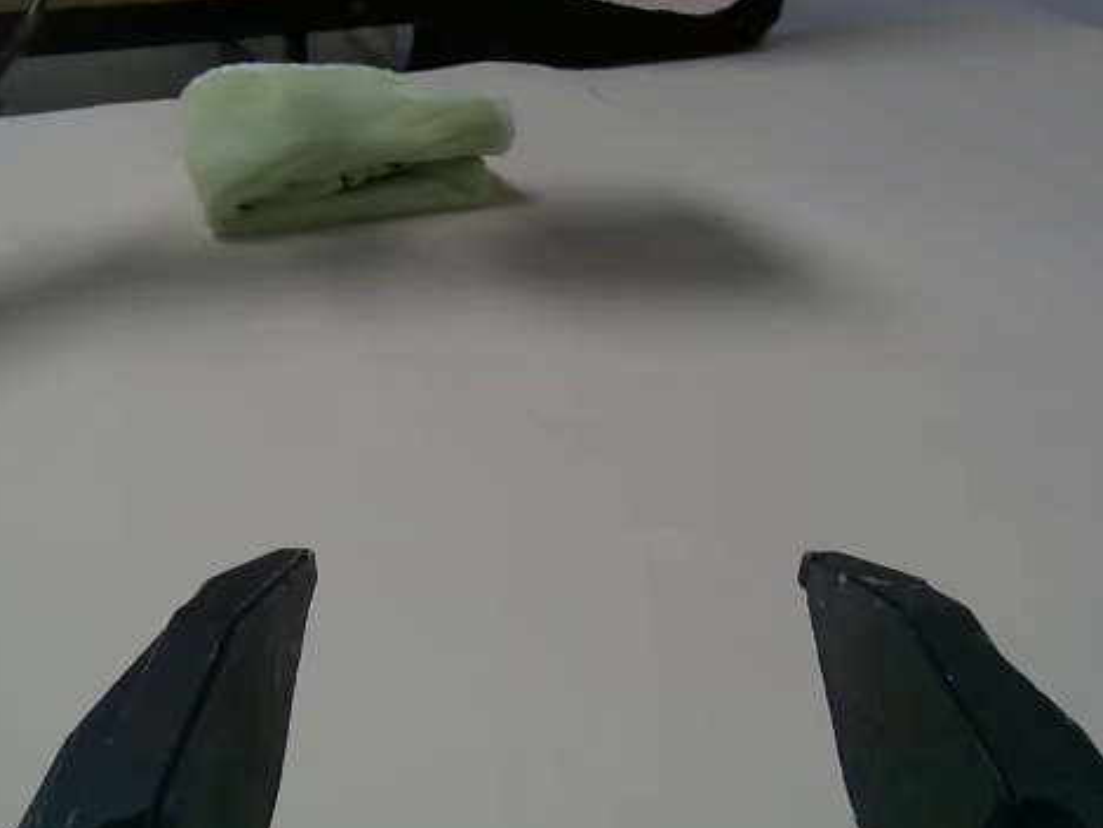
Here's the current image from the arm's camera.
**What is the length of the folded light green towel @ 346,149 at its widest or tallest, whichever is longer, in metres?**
My estimate is 0.184 m.

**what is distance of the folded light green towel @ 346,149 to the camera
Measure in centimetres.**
That's 49.5 cm.

